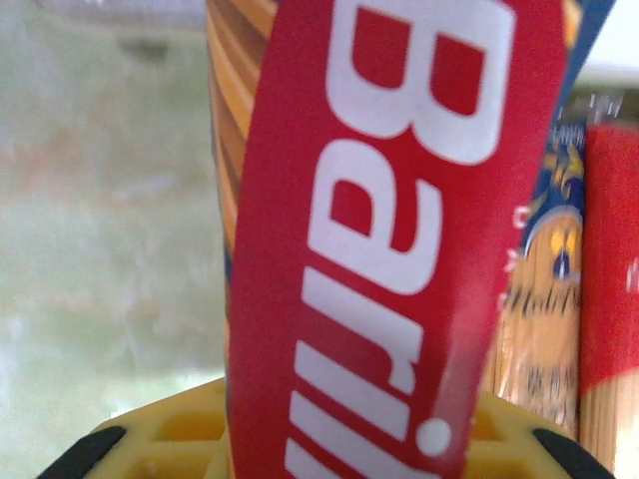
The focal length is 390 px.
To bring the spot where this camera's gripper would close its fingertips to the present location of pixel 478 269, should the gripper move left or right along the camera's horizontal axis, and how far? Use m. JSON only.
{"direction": "right", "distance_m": 0.016}

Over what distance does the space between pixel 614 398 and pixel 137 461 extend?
21.6 cm

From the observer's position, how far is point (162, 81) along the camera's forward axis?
182mm

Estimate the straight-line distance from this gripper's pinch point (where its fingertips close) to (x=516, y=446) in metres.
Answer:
0.047

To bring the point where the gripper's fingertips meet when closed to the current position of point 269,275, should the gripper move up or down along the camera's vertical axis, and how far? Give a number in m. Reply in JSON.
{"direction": "up", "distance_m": 0.025}

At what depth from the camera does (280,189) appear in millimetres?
50

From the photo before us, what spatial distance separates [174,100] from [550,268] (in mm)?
191

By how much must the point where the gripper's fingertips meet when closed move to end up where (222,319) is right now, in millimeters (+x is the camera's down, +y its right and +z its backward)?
(10, -50, -100)

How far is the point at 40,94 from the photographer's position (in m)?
0.171

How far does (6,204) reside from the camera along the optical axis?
0.172 metres

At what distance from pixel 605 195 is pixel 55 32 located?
25.8 cm

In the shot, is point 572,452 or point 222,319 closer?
point 572,452

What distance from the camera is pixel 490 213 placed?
0.136ft

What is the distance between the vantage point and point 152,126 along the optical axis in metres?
0.182

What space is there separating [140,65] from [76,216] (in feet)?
0.247

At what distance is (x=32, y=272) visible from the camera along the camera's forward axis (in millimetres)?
176

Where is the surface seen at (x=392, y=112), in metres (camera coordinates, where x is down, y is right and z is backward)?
(-0.014, 0.008, -0.043)

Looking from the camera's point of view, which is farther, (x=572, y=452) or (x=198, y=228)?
(x=198, y=228)

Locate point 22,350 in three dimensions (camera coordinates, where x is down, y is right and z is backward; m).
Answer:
(0.051, -0.136, -0.177)

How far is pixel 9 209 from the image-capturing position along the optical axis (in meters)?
0.172

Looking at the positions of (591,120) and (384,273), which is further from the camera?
(591,120)

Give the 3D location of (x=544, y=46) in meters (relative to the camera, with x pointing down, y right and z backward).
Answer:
(-0.019, 0.022, -0.038)

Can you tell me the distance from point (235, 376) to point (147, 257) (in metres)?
0.147

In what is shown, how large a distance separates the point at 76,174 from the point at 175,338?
89mm

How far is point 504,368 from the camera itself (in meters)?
0.178
